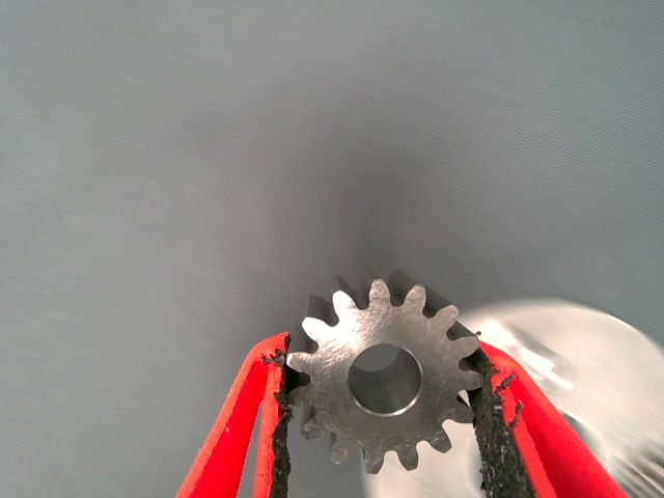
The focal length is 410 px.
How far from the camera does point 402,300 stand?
0.082 metres

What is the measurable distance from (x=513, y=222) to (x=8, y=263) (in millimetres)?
200

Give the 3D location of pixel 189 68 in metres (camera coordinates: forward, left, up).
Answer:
(0.150, 0.056, 0.069)

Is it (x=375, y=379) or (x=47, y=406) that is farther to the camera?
(x=47, y=406)

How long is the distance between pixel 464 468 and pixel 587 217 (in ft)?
0.386

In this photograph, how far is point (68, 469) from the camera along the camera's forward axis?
16.9 centimetres

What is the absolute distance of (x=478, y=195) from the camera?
16.1 centimetres

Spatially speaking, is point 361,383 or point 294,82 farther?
point 294,82

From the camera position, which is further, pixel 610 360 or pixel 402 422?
pixel 610 360

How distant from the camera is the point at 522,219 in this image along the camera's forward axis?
0.163 meters

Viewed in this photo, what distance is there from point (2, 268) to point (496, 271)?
19.6 cm

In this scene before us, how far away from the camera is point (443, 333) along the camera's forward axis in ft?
0.267

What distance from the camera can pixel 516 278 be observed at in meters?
0.166

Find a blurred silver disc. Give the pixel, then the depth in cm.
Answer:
(581, 363), 17.1 cm

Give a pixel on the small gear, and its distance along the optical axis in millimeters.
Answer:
[384,376], 95 millimeters

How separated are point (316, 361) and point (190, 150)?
10.8cm

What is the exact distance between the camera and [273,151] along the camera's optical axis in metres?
0.155

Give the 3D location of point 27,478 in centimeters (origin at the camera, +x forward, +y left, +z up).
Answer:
(16.9, 13.1, -9.4)

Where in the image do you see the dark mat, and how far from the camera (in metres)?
(208,156), 0.154 metres

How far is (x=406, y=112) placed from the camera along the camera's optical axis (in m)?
0.156
